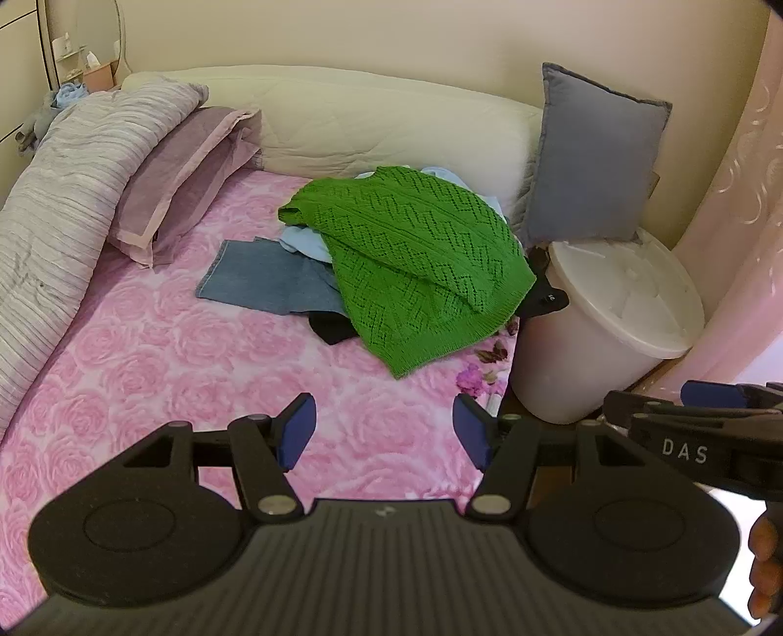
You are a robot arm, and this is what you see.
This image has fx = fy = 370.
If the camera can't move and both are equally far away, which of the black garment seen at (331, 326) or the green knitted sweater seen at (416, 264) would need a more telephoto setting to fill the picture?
the black garment
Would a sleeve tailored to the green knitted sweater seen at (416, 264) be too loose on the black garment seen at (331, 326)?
yes
